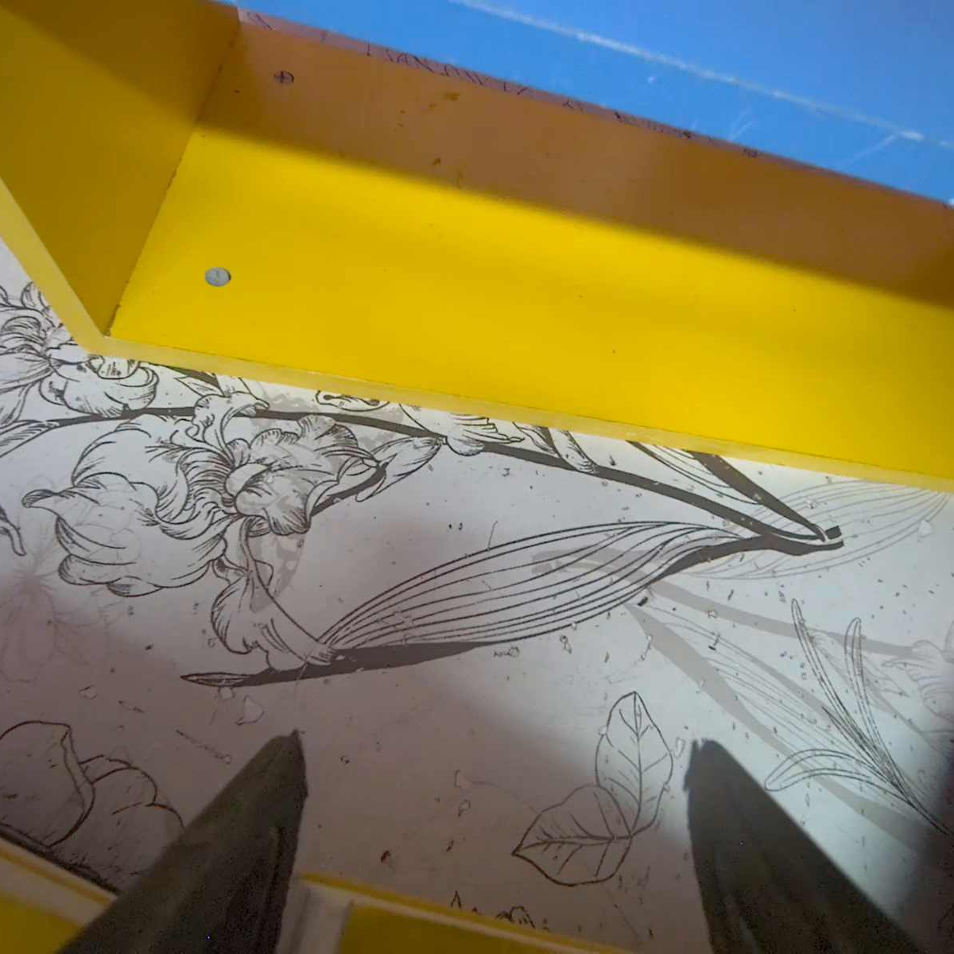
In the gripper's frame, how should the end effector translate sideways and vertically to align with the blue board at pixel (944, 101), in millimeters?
Go 113 mm to the right and 104 mm up.

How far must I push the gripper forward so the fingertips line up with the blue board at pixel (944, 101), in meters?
Looks like 0.092 m.

